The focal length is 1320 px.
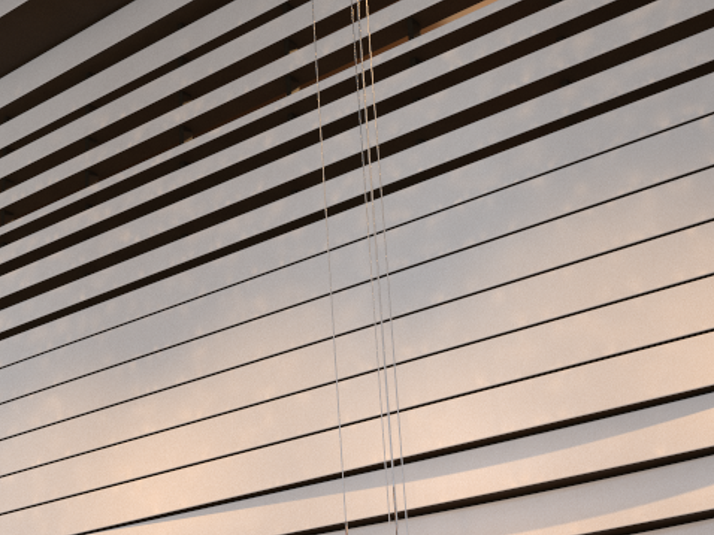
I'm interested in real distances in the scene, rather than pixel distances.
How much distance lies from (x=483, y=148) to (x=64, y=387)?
2160mm

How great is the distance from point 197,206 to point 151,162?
437mm

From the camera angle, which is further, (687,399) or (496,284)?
(496,284)

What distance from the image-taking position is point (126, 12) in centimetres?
639

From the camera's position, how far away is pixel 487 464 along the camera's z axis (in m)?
4.62

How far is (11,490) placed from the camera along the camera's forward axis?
5826 mm

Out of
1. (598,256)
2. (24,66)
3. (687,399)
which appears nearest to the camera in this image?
(687,399)

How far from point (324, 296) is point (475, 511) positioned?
3.51 feet

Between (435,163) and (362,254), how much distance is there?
1.40 ft

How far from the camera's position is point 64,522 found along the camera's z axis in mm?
5577

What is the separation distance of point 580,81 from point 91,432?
2.46 m

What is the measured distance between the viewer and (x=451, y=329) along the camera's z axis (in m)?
4.81

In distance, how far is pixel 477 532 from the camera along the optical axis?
4.65 meters

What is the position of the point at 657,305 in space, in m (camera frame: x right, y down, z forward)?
(0.96, 0.13, 4.42)

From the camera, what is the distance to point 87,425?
5679mm

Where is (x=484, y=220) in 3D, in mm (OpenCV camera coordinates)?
(448, -159, 4883)

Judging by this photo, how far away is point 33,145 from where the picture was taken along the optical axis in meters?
6.61

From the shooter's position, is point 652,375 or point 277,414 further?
point 277,414

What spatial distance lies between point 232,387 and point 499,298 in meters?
1.19

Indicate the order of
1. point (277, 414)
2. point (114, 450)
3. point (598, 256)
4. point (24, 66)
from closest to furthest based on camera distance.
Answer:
point (598, 256) < point (277, 414) < point (114, 450) < point (24, 66)

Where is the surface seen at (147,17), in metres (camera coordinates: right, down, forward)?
(-0.98, -1.15, 6.29)

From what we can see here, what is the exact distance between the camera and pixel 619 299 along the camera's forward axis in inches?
177

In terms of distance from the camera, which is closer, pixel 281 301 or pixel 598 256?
pixel 598 256
